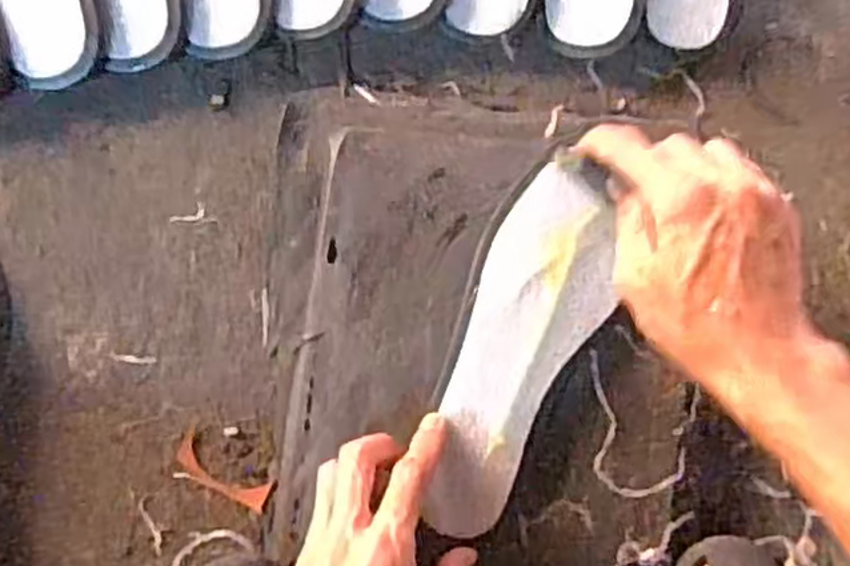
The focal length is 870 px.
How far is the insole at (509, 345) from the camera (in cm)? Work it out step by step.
Edges: (601, 172), (425, 523)
Actual size: about 23.4 cm
Size in pixels = sqrt((601 - 425)^2 + (523 - 172)^2) = 393 px
Distance from the camera = focal length * actual size / size in pixels = 870 * 23.4 / 393 = 51.8 cm
